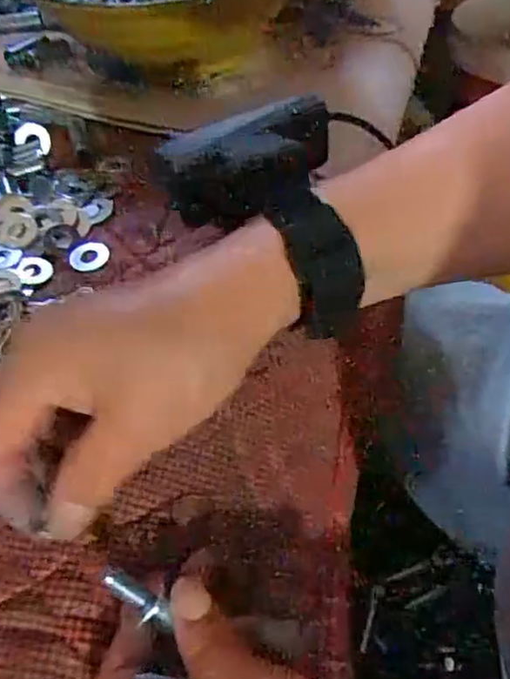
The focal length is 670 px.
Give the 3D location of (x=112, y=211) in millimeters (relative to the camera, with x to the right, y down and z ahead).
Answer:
(-84, -76, 393)

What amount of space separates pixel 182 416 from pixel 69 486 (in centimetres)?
4.8

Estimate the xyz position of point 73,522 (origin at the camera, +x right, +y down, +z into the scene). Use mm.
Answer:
(-65, 65, 242)

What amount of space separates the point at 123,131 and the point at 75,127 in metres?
0.032

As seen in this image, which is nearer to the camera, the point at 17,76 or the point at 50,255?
the point at 50,255

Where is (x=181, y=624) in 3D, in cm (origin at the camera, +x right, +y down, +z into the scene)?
(-2.7, 10.5, 25.1)

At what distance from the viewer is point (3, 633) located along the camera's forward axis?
25.4 cm

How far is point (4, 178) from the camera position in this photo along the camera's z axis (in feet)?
1.311

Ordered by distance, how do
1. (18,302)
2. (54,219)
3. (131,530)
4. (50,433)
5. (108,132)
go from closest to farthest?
1. (50,433)
2. (131,530)
3. (18,302)
4. (54,219)
5. (108,132)

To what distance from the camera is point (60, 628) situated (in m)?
0.257

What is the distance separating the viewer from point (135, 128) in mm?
434

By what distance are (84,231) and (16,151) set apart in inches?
3.33

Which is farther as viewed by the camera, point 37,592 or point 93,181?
point 93,181

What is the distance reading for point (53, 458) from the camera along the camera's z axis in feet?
0.776

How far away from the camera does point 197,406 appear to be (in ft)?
0.769

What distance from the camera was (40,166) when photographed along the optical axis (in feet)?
1.367

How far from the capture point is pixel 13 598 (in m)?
0.262

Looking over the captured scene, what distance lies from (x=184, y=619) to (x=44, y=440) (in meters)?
0.084

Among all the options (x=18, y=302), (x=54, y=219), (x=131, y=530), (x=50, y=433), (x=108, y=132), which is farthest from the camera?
(x=108, y=132)

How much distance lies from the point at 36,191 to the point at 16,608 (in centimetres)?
24.2

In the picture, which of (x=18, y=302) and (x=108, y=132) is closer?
(x=18, y=302)

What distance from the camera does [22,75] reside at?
1.469 feet

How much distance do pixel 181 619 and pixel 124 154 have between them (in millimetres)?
283
